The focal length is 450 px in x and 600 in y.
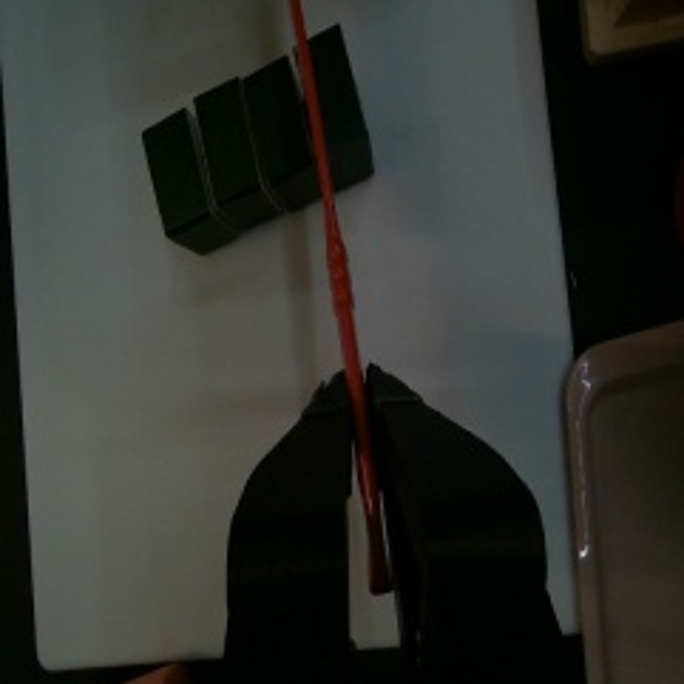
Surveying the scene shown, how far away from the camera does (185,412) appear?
203mm

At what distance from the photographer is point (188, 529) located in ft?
0.660

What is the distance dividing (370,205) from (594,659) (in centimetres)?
16.7

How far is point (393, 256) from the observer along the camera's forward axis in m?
0.193

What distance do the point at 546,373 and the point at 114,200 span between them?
20.4cm

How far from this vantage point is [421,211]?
0.192 meters

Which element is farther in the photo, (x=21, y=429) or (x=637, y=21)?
(x=21, y=429)

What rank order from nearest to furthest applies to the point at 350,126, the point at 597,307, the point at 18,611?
the point at 350,126, the point at 597,307, the point at 18,611

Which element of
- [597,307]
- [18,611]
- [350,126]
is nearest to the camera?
[350,126]

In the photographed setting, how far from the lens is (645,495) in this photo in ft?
0.581

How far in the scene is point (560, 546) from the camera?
0.594ft

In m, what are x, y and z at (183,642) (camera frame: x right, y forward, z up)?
(-0.072, 0.200, -0.102)

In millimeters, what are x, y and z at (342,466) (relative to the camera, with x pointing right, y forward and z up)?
(0, 87, -18)

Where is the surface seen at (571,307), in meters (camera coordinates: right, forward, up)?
(0.096, 0.183, 0.011)

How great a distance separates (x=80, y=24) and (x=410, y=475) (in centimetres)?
23.6

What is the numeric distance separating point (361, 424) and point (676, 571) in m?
0.152

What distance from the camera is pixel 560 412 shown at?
18.3cm

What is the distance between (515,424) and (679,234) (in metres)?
0.088

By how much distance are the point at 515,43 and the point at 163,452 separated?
0.680ft

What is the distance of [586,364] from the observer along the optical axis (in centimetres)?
17.9

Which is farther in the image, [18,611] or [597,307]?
[18,611]

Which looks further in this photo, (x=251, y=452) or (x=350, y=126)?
(x=251, y=452)

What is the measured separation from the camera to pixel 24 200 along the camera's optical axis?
0.217 metres
